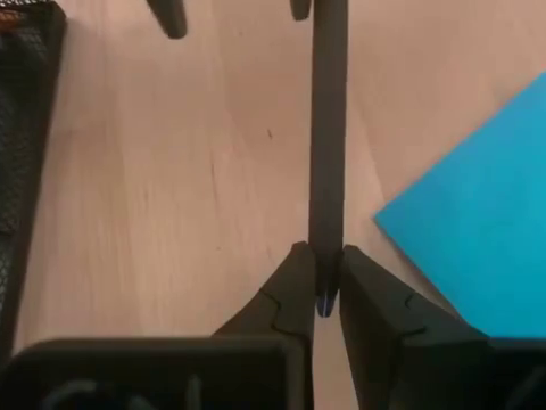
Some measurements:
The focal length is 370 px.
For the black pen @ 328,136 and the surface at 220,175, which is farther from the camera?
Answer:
The surface at 220,175
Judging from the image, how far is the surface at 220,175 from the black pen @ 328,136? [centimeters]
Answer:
5.7 centimeters
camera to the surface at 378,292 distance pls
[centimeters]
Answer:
7.3 centimeters
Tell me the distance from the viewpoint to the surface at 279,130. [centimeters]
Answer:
14.0 centimeters
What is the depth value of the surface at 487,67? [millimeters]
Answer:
127 millimeters
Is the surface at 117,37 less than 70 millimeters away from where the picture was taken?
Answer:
No
